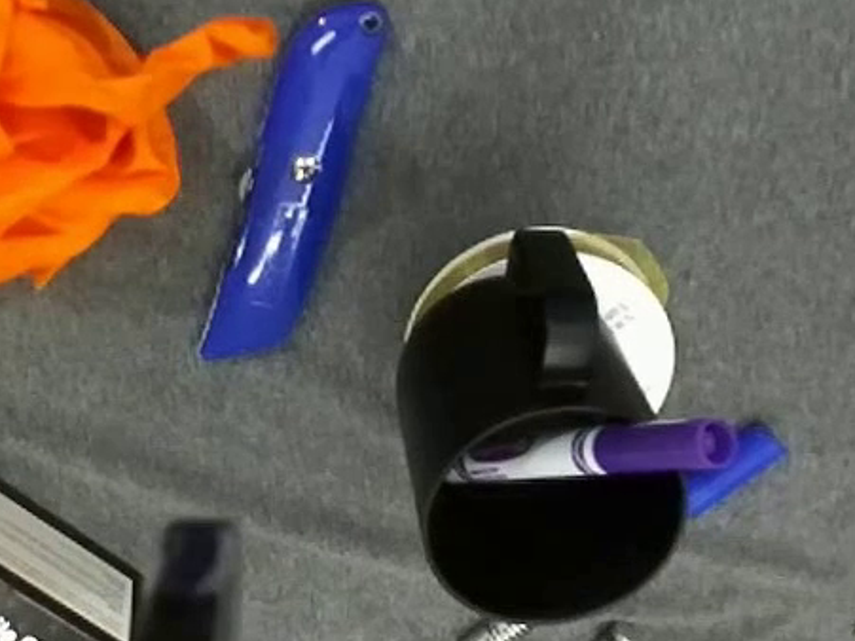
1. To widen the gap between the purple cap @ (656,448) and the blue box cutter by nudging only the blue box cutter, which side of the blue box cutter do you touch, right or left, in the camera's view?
right
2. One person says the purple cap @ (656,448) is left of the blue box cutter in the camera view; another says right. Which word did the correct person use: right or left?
right
